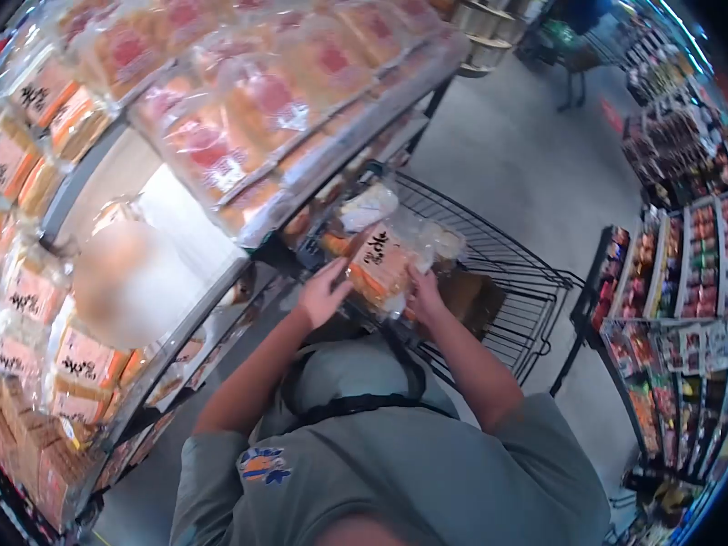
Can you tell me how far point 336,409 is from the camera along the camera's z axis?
328mm

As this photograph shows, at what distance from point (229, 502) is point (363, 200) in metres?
0.715

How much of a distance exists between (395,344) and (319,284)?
180mm

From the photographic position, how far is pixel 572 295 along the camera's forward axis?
1640mm

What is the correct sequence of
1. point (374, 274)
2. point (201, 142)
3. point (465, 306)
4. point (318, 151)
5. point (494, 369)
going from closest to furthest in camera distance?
point (201, 142), point (494, 369), point (318, 151), point (374, 274), point (465, 306)

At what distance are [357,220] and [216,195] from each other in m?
0.391

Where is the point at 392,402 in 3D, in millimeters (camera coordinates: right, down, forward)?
(41, 174, 350)

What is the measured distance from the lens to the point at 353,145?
25.20 inches

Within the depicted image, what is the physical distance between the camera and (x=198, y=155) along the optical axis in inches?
14.53

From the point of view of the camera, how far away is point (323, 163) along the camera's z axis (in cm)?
59.0

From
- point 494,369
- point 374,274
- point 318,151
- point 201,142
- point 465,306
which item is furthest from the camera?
point 465,306

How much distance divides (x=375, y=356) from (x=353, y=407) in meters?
0.133

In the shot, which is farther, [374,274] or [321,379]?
[374,274]

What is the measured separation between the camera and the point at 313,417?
12.95 inches

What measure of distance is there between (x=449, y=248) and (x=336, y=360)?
53.0 cm

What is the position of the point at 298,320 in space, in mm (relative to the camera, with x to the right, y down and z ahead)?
(-114, 82, 472)

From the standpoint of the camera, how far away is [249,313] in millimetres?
1109

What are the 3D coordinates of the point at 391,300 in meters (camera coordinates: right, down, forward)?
(0.065, 0.063, 0.645)

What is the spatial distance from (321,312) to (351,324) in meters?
1.071

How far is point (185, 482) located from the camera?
0.708ft

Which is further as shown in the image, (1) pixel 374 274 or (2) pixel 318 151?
(1) pixel 374 274

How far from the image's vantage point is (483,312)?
0.842 metres

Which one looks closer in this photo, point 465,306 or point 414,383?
point 414,383
